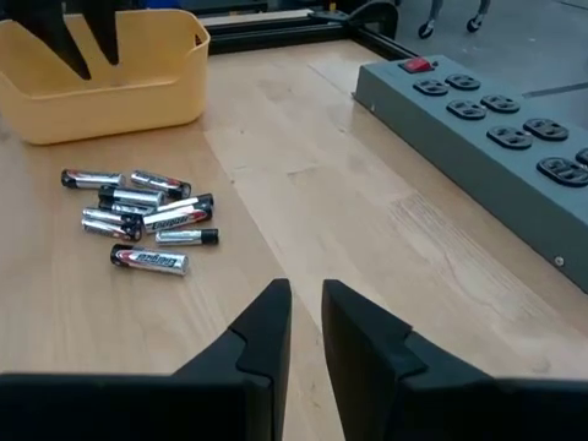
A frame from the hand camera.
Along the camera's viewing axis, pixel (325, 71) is 52.1 centimeters out.
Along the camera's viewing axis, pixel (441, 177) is 35.2 centimeters out.
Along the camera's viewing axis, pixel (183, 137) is 37.8 centimeters out.
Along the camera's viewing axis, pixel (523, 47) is 325.4 centimeters out.
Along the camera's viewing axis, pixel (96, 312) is 22.5 centimeters out.
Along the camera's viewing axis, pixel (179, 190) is 30.3 centimeters out.
